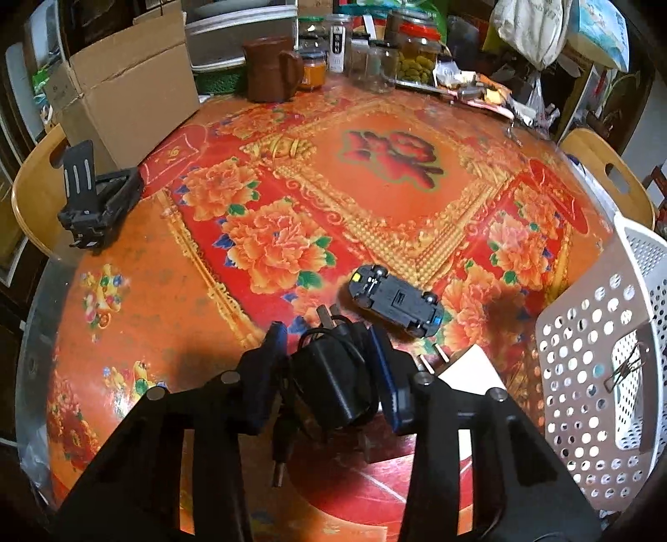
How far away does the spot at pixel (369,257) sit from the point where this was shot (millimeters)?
212mm.
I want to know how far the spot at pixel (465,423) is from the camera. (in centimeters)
6cm.
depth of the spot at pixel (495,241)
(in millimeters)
225mm.
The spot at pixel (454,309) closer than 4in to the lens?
Nope.
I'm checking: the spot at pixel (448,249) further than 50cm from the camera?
Nope.
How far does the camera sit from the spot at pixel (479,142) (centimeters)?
34cm.
